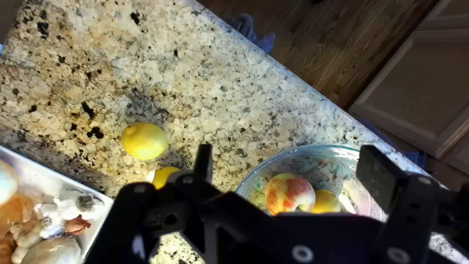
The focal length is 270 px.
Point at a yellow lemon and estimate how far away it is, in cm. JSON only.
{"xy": [144, 136], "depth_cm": 41.0}
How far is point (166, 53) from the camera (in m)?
0.43
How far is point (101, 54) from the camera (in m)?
0.43
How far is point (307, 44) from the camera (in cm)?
149.8
